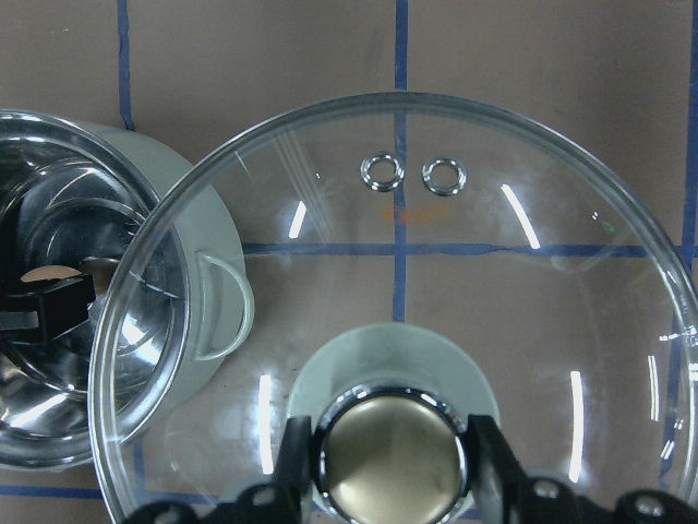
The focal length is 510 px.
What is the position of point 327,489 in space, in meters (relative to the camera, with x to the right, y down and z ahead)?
(-0.007, 0.064, 0.142)

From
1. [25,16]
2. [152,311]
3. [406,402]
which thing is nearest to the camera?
[406,402]

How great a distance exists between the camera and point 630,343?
40.1 centimetres

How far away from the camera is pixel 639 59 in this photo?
1.333 ft

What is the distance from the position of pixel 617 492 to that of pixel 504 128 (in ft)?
1.03

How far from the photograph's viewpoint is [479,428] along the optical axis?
0.471ft

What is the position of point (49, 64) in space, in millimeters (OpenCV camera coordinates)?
(-269, -176, 450)

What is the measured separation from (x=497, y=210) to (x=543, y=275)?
6.8cm

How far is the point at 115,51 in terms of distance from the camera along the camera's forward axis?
1.457 feet

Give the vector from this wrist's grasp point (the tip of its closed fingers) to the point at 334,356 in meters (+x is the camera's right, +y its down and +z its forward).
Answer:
(-0.017, -0.026, 0.008)

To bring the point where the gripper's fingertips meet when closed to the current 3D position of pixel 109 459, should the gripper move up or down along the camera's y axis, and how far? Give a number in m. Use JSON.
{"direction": "down", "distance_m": 0.022}

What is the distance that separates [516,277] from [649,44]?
0.703 feet

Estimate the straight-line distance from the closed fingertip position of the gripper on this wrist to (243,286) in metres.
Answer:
0.20

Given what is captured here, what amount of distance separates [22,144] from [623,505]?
39.3 cm

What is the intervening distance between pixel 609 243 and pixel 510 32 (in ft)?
0.62

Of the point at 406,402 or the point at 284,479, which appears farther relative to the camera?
the point at 406,402

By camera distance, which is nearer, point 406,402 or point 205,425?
point 406,402

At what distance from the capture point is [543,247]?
42.2 centimetres

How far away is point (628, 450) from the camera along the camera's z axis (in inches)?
15.32

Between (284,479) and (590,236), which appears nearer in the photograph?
(284,479)

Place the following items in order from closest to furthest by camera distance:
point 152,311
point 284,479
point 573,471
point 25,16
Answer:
point 284,479
point 152,311
point 573,471
point 25,16

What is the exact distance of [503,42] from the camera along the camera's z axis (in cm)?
41.5

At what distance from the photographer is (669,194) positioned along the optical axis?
41.4 cm

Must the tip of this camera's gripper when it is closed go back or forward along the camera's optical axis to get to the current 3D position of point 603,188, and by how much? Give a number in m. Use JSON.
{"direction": "forward", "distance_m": 0.037}

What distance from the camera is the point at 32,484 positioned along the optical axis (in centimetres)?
48.8

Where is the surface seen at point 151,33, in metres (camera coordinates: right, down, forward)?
(-0.174, -0.199, 0.440)

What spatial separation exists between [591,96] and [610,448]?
0.28 meters
